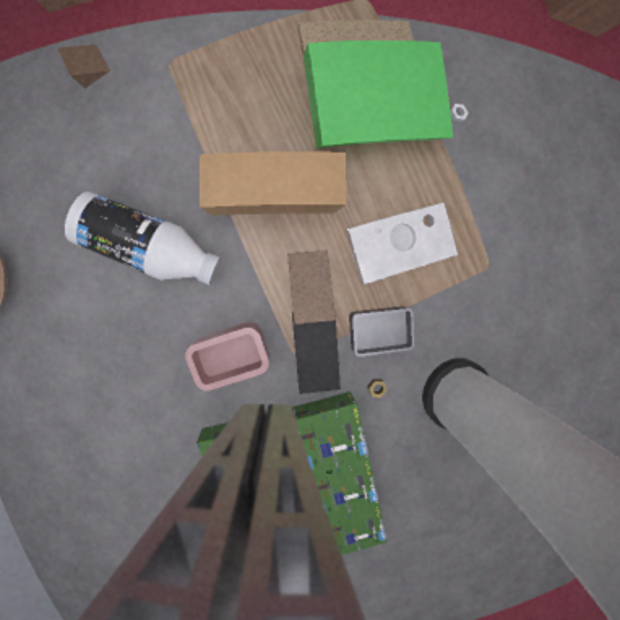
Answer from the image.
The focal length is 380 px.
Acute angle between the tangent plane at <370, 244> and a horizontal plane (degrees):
0
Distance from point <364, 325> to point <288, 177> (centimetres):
18.5
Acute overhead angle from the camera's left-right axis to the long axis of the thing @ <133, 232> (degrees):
23
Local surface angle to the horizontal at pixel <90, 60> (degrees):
48
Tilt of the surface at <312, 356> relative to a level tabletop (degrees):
0
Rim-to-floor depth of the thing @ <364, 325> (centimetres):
1.8
